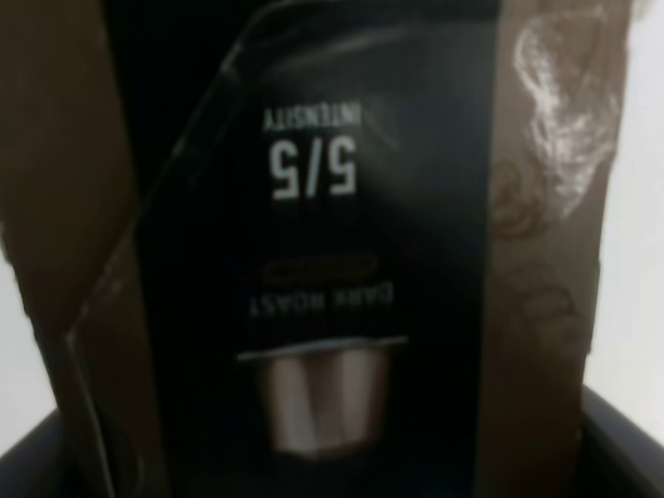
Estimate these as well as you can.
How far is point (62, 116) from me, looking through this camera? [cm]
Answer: 8.1 cm.
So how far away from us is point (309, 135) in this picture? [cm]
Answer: 8.4 cm.
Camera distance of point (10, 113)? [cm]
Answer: 8.0 cm.
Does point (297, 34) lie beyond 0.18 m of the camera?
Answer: No.
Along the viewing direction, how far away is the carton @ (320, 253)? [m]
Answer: 0.089 m.
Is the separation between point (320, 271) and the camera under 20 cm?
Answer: Yes.
